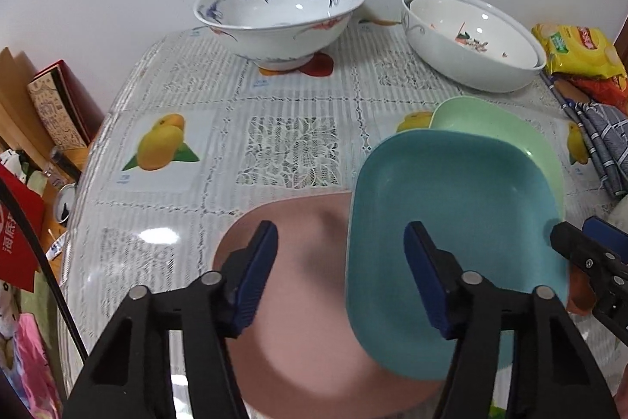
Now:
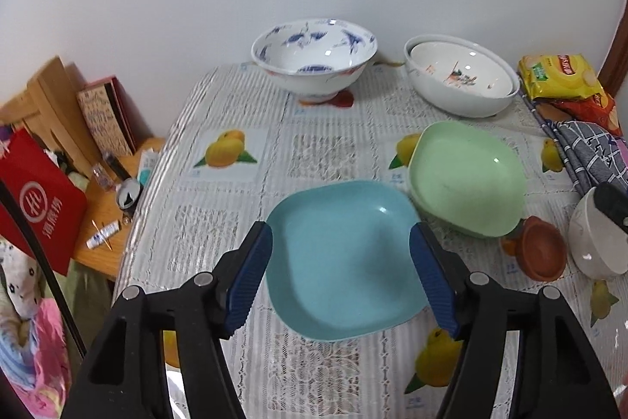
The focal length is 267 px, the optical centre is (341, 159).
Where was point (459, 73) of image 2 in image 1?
[467, 36]
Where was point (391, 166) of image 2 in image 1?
hidden
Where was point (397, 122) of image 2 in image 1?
[395, 96]
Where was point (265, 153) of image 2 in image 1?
[210, 146]
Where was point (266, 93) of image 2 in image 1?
[218, 61]
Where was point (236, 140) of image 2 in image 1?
[174, 128]
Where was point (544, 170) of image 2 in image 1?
[572, 162]
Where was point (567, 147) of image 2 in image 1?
[595, 135]
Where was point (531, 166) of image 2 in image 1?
[559, 158]
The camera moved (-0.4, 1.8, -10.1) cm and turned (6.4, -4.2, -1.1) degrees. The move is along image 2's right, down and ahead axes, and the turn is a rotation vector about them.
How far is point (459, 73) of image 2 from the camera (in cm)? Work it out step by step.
Match in image 1: (467, 36)
Lens distortion: too large to triangulate
Depth by eye ≈ 43.0 cm
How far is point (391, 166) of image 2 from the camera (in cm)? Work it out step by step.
Match in image 1: hidden, so can't triangulate
Depth by eye ≈ 30.7 cm
